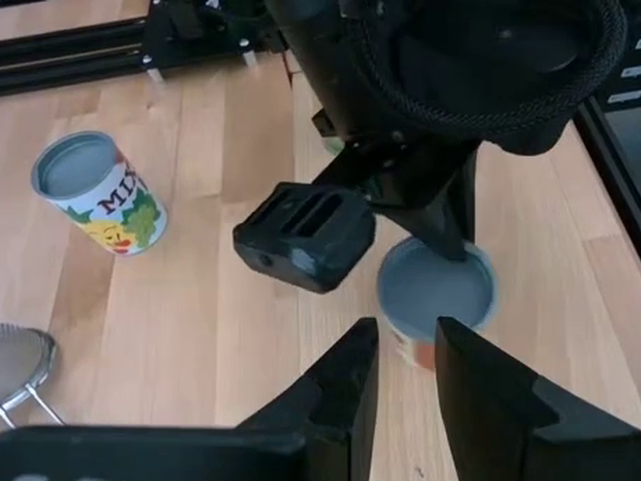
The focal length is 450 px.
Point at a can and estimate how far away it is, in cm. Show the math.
Location: (87, 180)
Edges: (74, 222), (130, 166)
Size in pixels = sqrt((130 - 74)**2 + (222 - 166)**2) = 79 px
Real size ~ 6.0 cm
Depth = focal length * real size / size in pixels = 450 * 6.0 / 79 = 34.2 cm
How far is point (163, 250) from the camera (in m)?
0.390
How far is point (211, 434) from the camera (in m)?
0.035
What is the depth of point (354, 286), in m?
0.307
